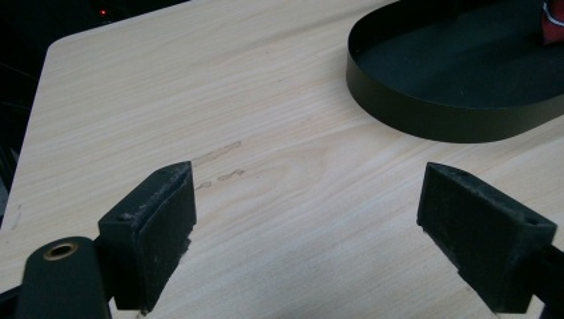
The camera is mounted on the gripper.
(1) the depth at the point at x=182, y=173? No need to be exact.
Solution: 87 millimetres
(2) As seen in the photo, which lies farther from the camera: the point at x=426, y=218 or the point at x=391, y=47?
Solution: the point at x=391, y=47
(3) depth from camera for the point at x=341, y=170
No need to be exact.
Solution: 194 millimetres
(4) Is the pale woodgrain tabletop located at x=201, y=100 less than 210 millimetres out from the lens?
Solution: nope
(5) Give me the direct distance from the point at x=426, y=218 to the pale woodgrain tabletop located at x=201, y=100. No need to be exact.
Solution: 218 millimetres
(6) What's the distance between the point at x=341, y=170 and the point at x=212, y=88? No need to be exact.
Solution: 151 millimetres
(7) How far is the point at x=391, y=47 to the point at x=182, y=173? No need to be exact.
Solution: 251 millimetres
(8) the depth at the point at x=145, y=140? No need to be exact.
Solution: 239 millimetres
